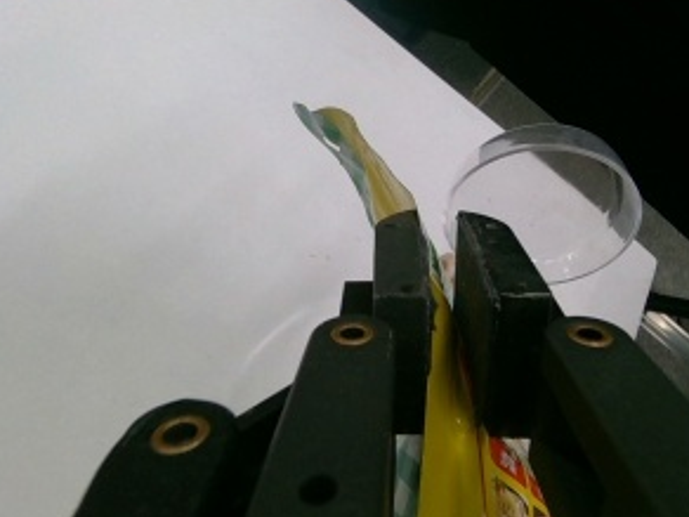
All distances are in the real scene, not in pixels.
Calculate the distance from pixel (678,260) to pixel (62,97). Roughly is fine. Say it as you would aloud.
One hundred sixty-two centimetres
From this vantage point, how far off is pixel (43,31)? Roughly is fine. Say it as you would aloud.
Thirty-three centimetres
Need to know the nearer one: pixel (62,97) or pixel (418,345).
Pixel (418,345)
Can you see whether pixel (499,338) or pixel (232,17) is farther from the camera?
Pixel (232,17)
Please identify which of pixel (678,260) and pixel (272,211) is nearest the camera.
Pixel (272,211)
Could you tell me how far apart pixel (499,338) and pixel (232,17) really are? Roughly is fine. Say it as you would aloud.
Thirty-eight centimetres
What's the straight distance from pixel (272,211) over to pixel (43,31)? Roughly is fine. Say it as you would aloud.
Eighteen centimetres
